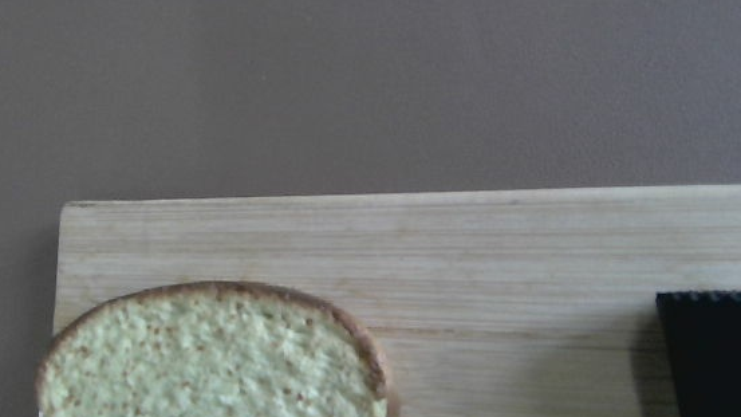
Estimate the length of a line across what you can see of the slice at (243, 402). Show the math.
True size ≈ 10.3 cm
Edge pixels: (39, 402), (393, 402)
Size in pixels = 393 - 39 = 354 px
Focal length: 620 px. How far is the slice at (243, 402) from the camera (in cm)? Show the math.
Depth = focal length · true size / size in pixels = 620 · 10.3 / 354 = 18.0 cm
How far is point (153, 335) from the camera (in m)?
0.176
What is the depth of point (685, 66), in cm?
18.2
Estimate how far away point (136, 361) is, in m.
0.176
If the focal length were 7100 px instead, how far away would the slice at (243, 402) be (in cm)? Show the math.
Depth = focal length · true size / size in pixels = 7100 · 10.3 / 354 = 206.6 cm
